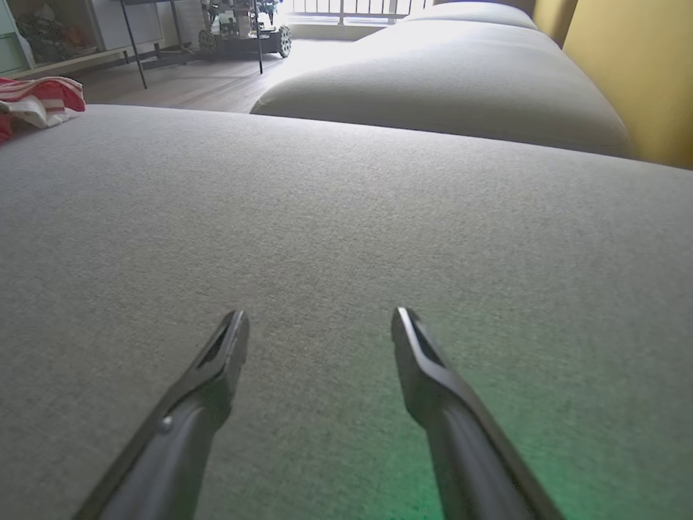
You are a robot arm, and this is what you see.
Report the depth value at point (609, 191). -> 23.8 cm.
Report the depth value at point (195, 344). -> 13.0 cm.
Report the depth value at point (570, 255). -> 17.9 cm.
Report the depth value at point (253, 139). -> 30.3 cm.
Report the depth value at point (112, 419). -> 10.5 cm.
